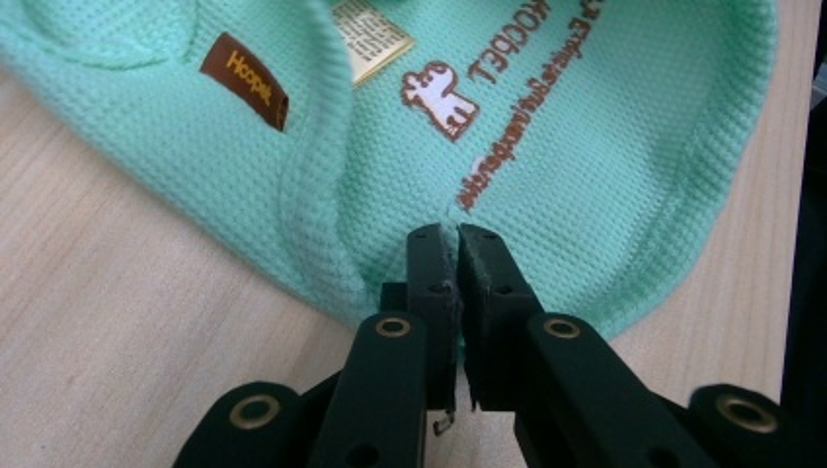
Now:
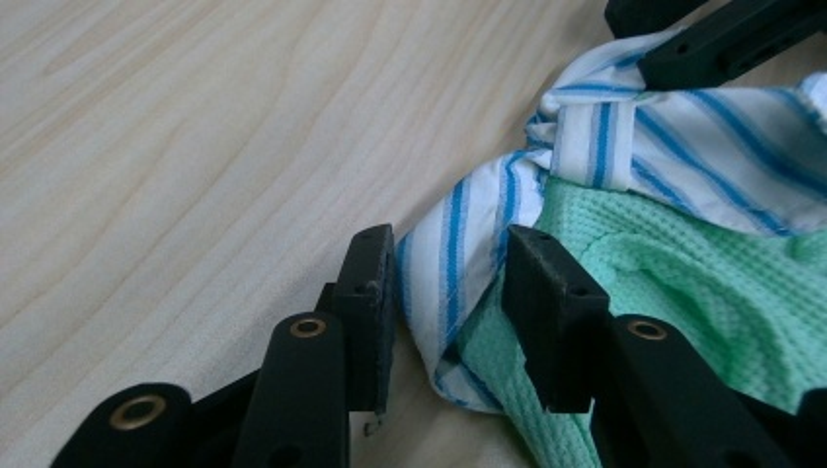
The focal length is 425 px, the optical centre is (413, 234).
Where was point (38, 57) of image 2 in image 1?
out of view
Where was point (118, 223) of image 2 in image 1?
out of view
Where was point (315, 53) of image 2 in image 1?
out of view
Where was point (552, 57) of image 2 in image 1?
out of view
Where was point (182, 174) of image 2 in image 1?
out of view
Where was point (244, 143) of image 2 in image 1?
out of view
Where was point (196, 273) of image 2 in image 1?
out of view
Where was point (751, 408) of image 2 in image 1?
on the gripper
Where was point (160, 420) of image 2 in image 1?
on the gripper
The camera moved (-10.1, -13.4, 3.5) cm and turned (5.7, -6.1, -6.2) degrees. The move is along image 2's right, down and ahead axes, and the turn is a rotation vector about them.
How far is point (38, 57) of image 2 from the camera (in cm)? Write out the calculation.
Match in image 1: out of view, so can't triangulate
Depth ≈ 14.0 cm
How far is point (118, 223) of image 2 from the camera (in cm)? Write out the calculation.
Match in image 1: out of view, so can't triangulate
Depth ≈ 12.2 cm
